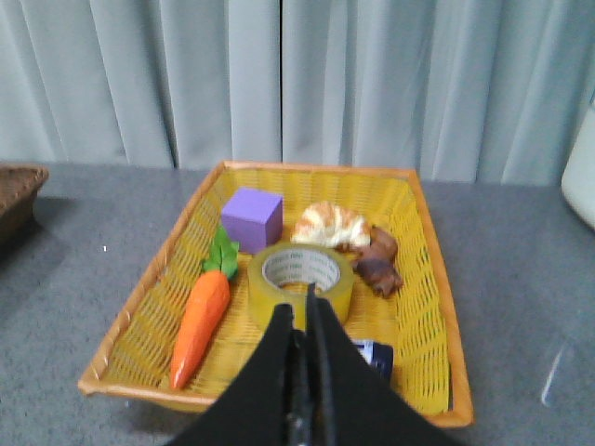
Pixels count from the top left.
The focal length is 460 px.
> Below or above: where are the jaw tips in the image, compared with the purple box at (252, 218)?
In the image, the jaw tips are below the purple box at (252, 218).
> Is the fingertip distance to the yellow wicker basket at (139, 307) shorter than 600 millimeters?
Yes.
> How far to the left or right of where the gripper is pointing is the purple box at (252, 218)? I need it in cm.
5.6 centimeters to the left to line up with the purple box at (252, 218).
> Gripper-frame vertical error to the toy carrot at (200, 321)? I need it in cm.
The up/down move of the end effector in its own frame that lines it up with the toy carrot at (200, 321) is 18.2 centimeters down.
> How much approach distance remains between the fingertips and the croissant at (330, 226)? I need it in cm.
Close to 41.8 centimeters.
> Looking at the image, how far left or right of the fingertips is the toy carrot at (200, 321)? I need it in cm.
It comes to 9.6 centimeters to the left.
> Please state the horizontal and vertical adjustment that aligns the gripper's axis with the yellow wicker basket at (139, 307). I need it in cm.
To center the yellow wicker basket at (139, 307) on the tool axis, the gripper moves 14.9 centimeters to the left and 16.1 centimeters down.
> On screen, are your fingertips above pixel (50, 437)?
Yes.
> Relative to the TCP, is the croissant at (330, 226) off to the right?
Yes.
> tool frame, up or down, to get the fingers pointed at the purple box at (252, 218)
In the gripper's frame, the vertical direction toward the purple box at (252, 218) is down.
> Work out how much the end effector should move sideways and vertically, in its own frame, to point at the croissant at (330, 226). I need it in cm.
The in-plane displacement from the gripper axis to the croissant at (330, 226) amounts to 3.8 centimeters to the right and 14.1 centimeters down.
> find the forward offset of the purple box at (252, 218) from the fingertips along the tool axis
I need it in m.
0.401 meters forward.
